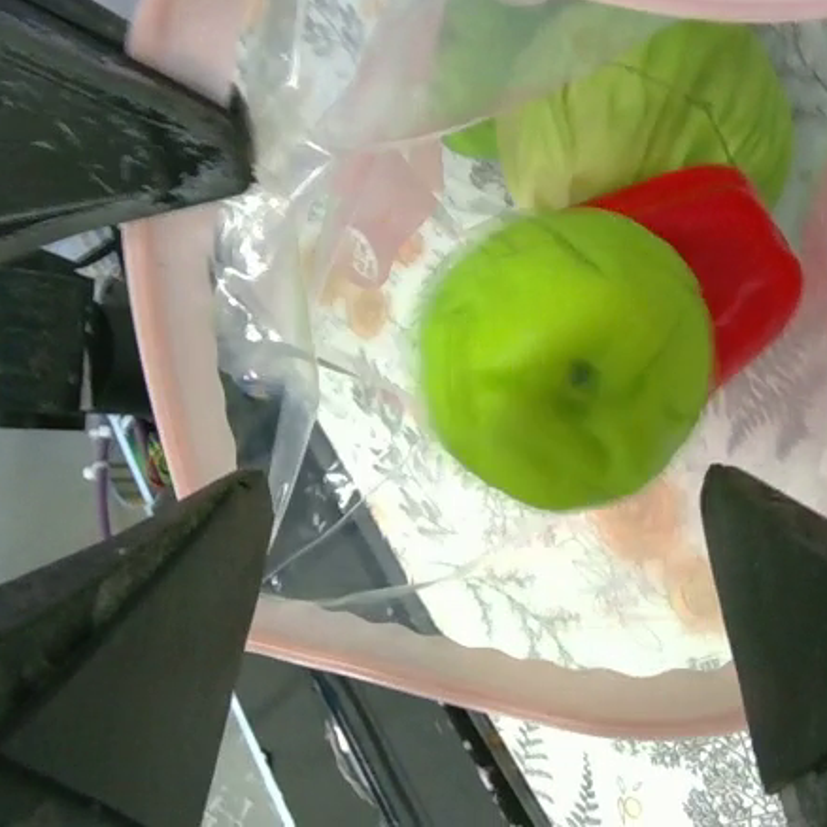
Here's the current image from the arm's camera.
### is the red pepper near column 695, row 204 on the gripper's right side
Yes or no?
yes

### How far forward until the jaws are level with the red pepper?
10.4 centimetres

